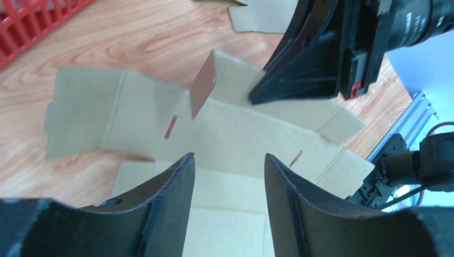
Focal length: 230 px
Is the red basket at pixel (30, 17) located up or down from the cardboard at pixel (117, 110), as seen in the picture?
up
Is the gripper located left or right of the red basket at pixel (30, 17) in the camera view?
right
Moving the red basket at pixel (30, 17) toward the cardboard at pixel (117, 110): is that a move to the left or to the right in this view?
right
